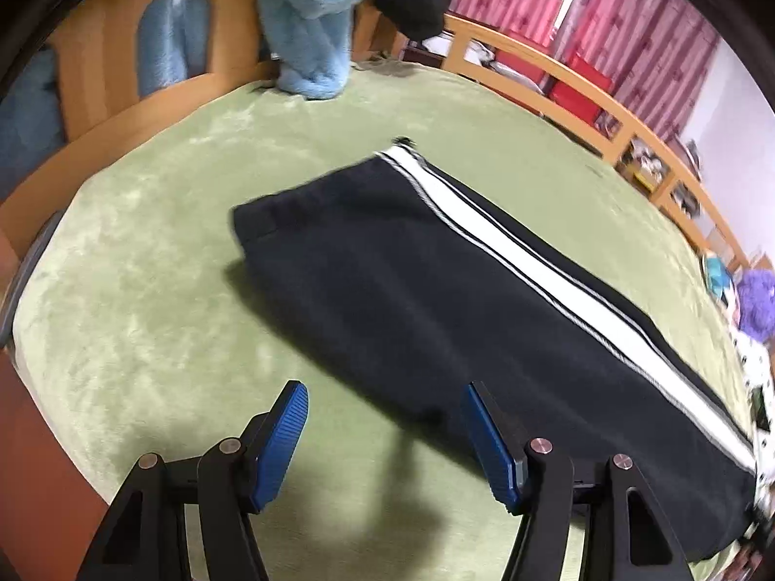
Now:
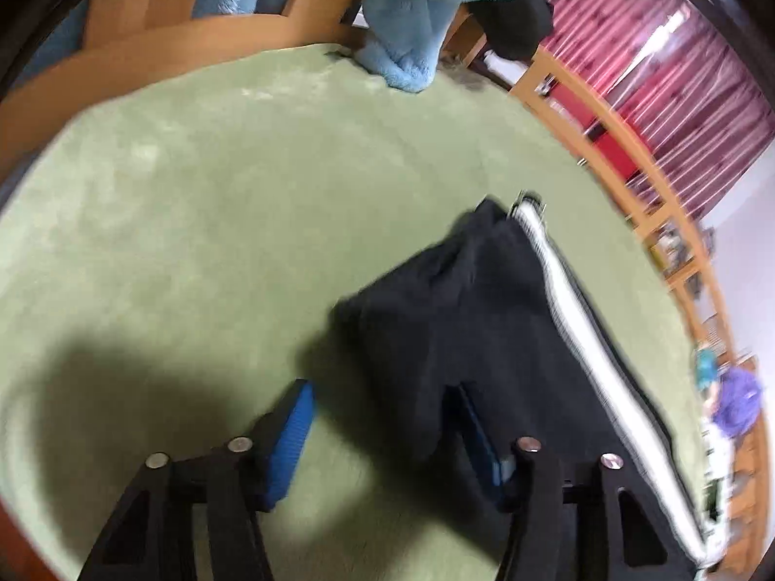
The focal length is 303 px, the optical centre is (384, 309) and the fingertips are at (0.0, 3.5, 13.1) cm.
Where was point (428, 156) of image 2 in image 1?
[337, 144]
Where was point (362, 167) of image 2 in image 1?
[274, 166]
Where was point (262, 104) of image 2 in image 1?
[202, 145]
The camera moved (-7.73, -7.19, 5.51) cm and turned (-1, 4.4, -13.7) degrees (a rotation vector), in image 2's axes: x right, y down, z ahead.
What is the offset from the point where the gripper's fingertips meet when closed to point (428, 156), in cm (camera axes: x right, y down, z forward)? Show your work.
Match in image 1: (337, 144)
Lens distortion: too large to triangulate
Depth by eye: about 26.7 cm
Right of the camera: about 4.3 cm
Down from the camera: about -15.0 cm
From the fingertips = (right, down, depth) - fingertips = (4.3, -15.0, 26.7) - (0.0, 3.5, 13.1) = (4.3, -18.5, 13.6) cm
Between the fingers? no
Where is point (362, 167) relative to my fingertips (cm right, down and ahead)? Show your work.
Match in image 1: (274, 166)
Lens distortion: too large to triangulate
Depth by eye: about 20.4 cm
Right of the camera: about -1.6 cm
Down from the camera: about -10.4 cm
From the fingertips = (right, down, depth) - fingertips = (-1.6, -10.4, 20.4) - (0.0, 3.5, 13.1) = (-1.6, -13.9, 7.3) cm
Between the fingers? no
